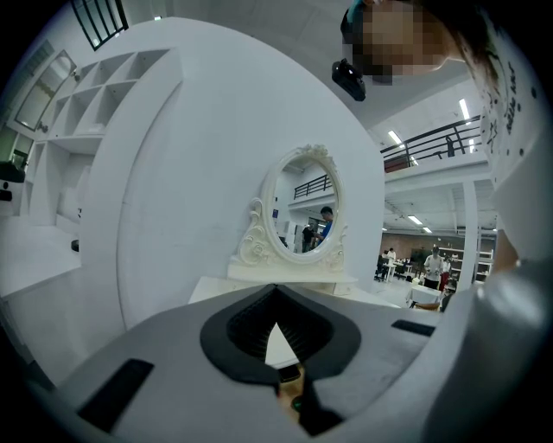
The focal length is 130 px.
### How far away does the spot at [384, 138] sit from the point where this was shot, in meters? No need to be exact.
3.55

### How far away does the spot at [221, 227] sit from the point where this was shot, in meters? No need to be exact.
0.60

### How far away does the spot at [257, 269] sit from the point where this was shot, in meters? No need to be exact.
0.59

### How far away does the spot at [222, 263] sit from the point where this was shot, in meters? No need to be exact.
0.60

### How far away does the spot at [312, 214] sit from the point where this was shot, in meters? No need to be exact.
0.77

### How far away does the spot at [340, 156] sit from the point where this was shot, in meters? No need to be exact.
0.85

